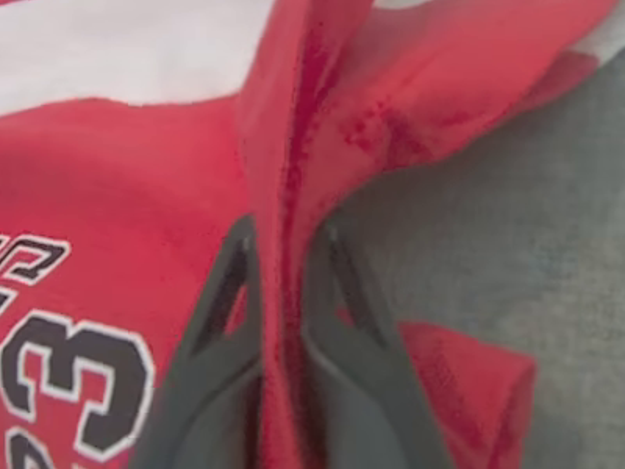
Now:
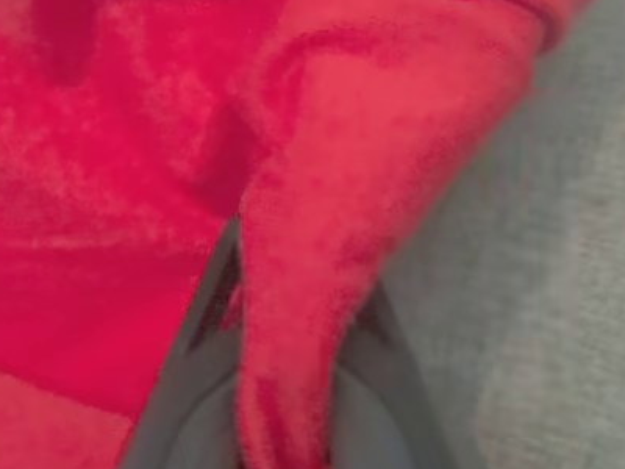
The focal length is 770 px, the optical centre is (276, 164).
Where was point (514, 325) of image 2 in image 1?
hidden
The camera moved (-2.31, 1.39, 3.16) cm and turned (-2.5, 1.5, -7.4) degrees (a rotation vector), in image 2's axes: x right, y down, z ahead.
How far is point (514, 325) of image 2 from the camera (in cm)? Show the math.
Same point in image 1: hidden, so can't triangulate
Estimated depth ≈ 11.8 cm
